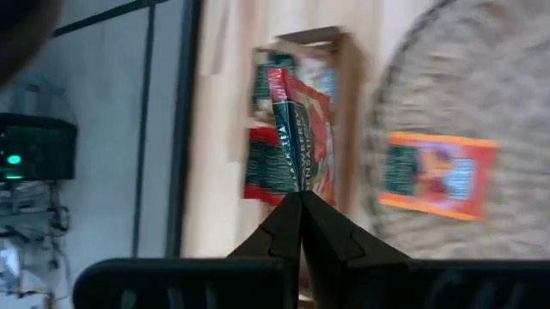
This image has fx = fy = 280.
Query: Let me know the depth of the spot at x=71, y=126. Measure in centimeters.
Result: 227.7
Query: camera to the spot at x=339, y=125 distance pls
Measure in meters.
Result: 0.235
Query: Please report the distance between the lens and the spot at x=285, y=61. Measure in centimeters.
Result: 23.6
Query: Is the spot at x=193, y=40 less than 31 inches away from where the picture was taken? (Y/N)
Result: Y.
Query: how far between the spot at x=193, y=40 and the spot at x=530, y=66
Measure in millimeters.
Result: 368
